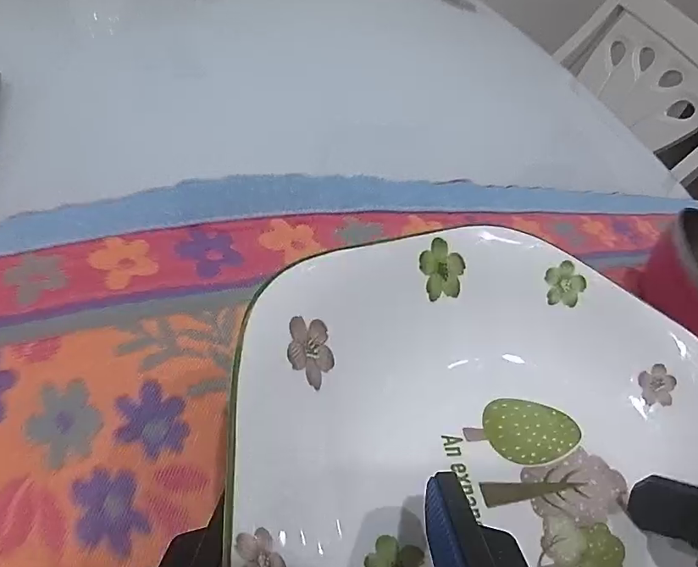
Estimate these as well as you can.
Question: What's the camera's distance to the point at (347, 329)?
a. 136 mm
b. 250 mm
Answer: a.

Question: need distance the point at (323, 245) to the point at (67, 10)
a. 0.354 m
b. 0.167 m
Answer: a.

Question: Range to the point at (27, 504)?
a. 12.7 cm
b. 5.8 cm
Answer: a.

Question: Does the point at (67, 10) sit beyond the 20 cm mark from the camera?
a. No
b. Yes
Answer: b.

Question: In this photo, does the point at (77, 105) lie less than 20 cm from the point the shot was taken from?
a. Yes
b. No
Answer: b.

